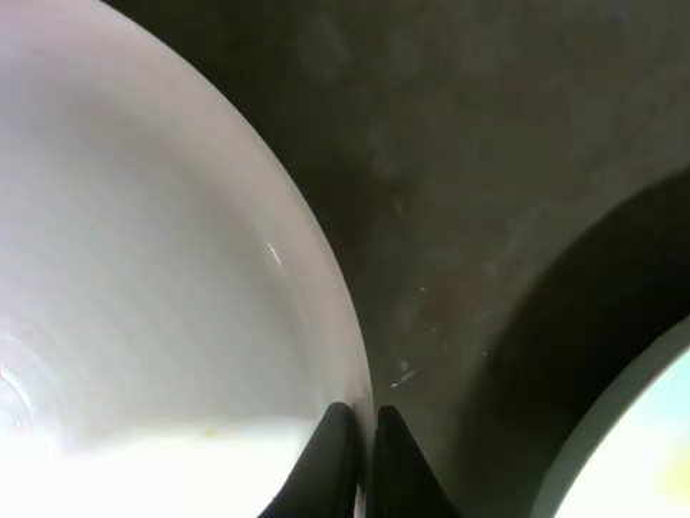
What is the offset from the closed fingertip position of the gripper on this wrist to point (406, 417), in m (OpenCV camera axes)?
(0.011, 0.003, 0.016)

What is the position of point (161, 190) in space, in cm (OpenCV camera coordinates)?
(-3.7, -1.4, 9.7)

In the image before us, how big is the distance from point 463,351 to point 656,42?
0.268 feet

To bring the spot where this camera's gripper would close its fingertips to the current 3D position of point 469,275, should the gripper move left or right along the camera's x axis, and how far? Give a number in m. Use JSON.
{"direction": "right", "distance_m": 0.025}

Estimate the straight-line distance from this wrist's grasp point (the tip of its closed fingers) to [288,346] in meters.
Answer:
0.024

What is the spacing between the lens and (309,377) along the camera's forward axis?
0.105 m

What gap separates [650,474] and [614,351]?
1.09 inches

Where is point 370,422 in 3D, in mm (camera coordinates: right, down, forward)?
(5, 35, 99)

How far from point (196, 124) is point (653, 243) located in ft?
0.346

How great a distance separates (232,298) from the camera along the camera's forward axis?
0.101m

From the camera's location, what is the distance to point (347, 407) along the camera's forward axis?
9.2cm

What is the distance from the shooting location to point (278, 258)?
10.1 cm

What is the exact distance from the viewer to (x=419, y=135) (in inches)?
4.05

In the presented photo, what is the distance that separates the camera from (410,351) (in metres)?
0.109

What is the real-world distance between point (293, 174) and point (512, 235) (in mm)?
51

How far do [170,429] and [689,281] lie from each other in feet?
0.408

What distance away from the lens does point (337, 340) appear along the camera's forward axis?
0.344ft

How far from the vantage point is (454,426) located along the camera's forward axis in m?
0.111

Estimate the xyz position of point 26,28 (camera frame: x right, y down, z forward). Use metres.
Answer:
(-0.062, -0.045, 0.092)

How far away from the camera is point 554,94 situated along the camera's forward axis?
0.102 m

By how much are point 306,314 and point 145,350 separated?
3.6 cm
